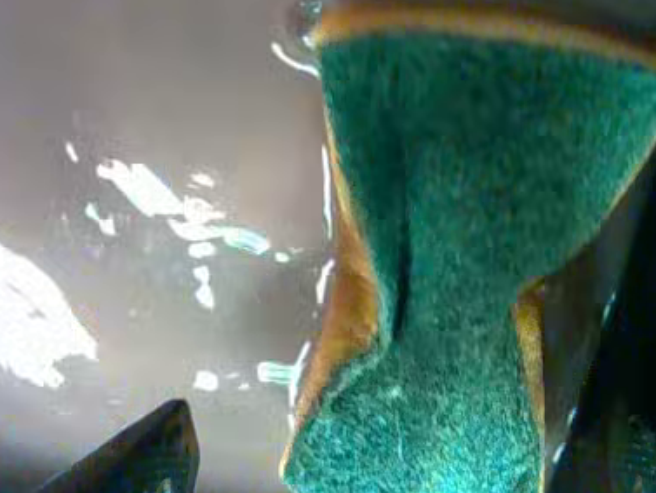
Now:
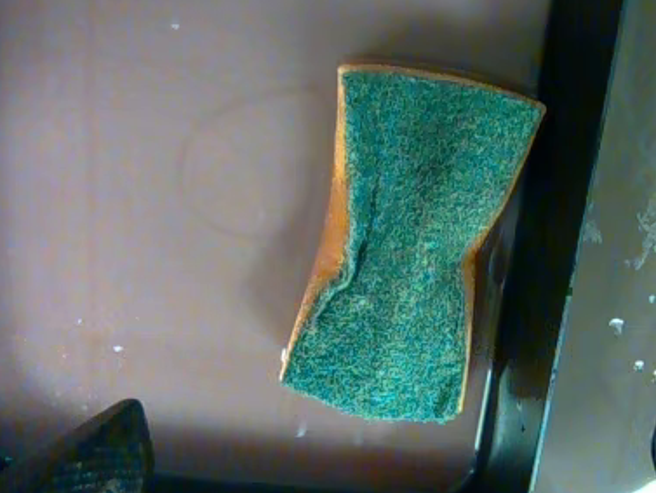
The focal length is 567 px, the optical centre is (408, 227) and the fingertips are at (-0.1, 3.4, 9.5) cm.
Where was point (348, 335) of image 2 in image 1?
[374, 431]
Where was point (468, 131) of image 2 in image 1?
[552, 139]
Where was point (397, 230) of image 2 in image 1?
[435, 298]
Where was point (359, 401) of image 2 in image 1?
out of view
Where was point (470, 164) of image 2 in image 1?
[553, 196]
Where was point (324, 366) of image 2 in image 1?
[339, 470]
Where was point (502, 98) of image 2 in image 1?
[615, 70]
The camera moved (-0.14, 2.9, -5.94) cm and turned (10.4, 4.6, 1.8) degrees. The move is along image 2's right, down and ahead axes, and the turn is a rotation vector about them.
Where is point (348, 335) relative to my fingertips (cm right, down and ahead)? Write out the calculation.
Same point in image 1: (374, 431)
Lens distortion: small
Corrected for the turn = (374, 431) rotated by (-10.4, -4.6, -1.8) degrees = (332, 561)
Disparity in y = 561 - 335 = 226 px
Pixels from centre = 561 - 227 = 334 px
Depth = (focal length * move down - pixels from centre * move ahead) / disparity = (567 * 2.9 - 334 * (-5.94)) / 226 = (1644.3 - (-1983.96)) / 226 = 3628.26 / 226 = 16.1 cm
Right of the camera = (x - centre x) * depth / focal length = (348 - 408) * 16.1 / 567 = -1.7 cm
Down from the camera = (y - centre y) * depth / focal length = (335 - 227) * 16.1 / 567 = 3.1 cm
Offset = (right, down, depth) - fingertips = (-1.7, 3.1, 16.1) - (-0.1, 3.4, 9.5) = (-1.6, -0.3, 6.6) cm
Between the fingers? no
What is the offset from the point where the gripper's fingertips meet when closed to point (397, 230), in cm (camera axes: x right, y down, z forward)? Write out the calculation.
Same point in image 1: (435, 298)
Lens distortion: small
Corrected for the turn = (435, 298) rotated by (-10.4, -4.6, -1.8) degrees = (393, 406)
Disparity in y = 406 - 230 = 176 px
Pixels from centre = 406 - 227 = 179 px
Depth = (focal length * move down - pixels from centre * move ahead) / disparity = (567 * 2.9 - 179 * (-5.94)) / 176 = (1644.3 - (-1063.26)) / 176 = 2707.56 / 176 = 15.4 cm
Right of the camera = (x - centre x) * depth / focal length = (397 - 408) * 15.4 / 567 = -0.3 cm
Down from the camera = (y - centre y) * depth / focal length = (230 - 227) * 15.4 / 567 = 0.1 cm
Offset = (right, down, depth) - fingertips = (-0.3, 0.1, 15.4) - (-0.1, 3.4, 9.5) = (-0.2, -3.3, 5.9) cm
Between the fingers? no
